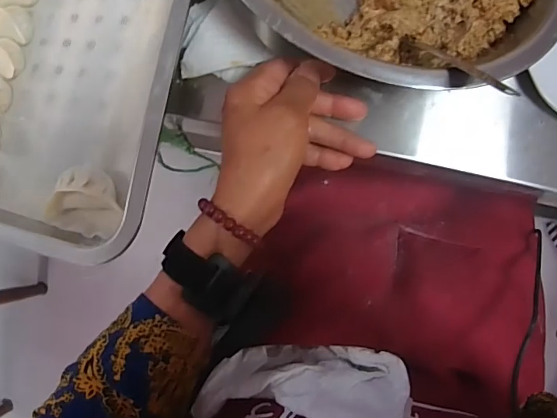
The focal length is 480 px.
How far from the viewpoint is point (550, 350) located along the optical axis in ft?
3.166

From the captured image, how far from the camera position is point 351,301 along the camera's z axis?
15.23 inches

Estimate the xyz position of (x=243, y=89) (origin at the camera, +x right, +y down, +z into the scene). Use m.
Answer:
(-0.022, -0.077, 0.304)

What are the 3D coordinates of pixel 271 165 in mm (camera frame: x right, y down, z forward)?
(-4, -26, 287)

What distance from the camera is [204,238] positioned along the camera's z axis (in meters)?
0.288

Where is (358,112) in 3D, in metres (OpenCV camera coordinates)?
(0.060, -0.070, 0.349)

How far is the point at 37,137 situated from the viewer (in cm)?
33.7

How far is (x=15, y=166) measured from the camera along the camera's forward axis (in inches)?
12.98

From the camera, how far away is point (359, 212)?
0.467 metres

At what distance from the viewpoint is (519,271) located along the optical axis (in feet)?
1.374

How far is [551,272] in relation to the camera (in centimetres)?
90.3

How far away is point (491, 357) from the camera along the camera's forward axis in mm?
361
